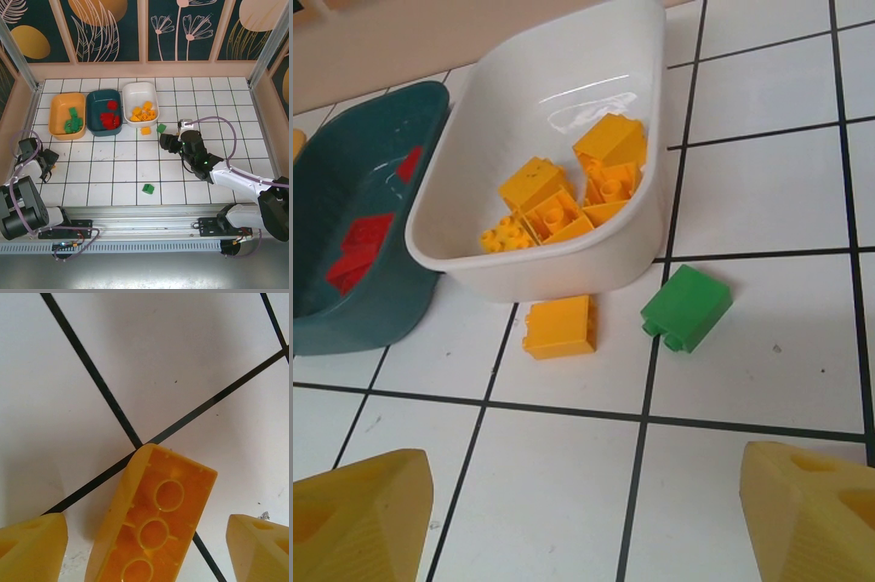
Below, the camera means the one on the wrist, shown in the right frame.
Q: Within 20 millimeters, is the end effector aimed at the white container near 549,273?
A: No
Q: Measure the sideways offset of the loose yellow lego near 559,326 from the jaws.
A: Left by 11 millimeters
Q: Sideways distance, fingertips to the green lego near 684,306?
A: Right by 57 millimeters
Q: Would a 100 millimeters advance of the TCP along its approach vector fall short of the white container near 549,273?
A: Yes
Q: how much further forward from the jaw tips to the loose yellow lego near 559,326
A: 173 millimeters
